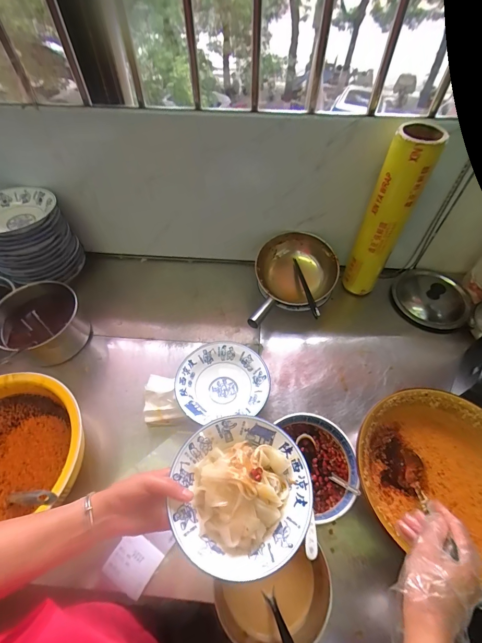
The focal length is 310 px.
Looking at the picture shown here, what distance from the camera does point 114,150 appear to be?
2.242 feet

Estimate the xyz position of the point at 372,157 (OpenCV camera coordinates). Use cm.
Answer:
(28.3, -35.2, 66.2)

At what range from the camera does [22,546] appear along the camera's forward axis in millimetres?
365

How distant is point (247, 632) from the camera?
0.456 m

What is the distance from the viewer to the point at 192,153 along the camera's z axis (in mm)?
698

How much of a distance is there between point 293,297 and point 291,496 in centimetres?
51.7

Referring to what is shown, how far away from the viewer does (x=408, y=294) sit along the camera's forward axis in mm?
883

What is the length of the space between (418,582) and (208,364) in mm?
497

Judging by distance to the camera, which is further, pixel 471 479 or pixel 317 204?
pixel 317 204

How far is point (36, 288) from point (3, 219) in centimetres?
18.4

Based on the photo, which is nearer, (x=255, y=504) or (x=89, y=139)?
(x=255, y=504)

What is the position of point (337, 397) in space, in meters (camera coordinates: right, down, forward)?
(0.219, 0.174, 0.703)

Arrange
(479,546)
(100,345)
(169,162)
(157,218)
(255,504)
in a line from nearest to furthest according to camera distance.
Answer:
(255,504)
(479,546)
(169,162)
(100,345)
(157,218)

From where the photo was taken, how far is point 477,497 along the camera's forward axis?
0.536 m

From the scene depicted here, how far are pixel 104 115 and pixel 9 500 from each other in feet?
2.426

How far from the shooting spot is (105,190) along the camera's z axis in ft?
2.565

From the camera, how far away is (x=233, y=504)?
16.19 inches

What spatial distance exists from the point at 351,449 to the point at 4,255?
34.24 inches

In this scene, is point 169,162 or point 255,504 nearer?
point 255,504

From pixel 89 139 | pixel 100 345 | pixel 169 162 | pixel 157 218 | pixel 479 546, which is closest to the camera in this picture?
pixel 479 546

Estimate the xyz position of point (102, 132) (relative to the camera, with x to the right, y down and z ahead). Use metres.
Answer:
(-0.290, -0.396, 0.646)

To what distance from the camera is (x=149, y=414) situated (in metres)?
0.652

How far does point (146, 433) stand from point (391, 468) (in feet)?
1.626
